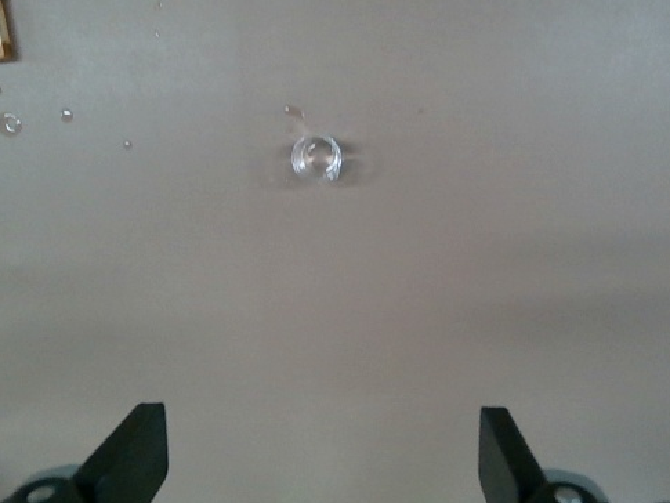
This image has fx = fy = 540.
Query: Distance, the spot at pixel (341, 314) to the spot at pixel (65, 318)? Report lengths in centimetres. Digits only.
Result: 32.4
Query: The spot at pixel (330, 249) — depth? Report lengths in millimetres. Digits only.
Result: 605
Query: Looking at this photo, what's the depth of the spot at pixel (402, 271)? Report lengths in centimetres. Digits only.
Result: 60.6
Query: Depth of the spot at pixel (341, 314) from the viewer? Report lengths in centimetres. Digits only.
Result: 62.3
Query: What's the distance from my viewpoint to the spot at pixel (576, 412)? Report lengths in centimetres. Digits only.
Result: 63.6
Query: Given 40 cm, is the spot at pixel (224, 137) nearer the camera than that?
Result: Nope.
